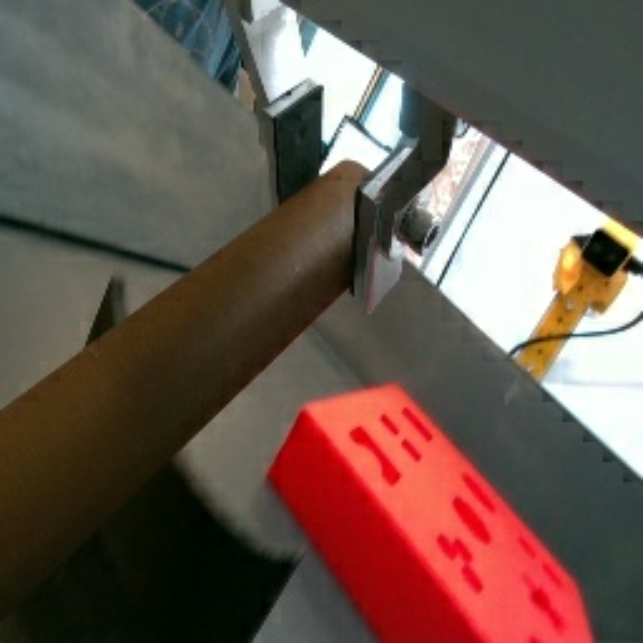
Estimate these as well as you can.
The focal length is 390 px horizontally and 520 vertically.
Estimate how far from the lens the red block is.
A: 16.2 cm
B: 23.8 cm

B

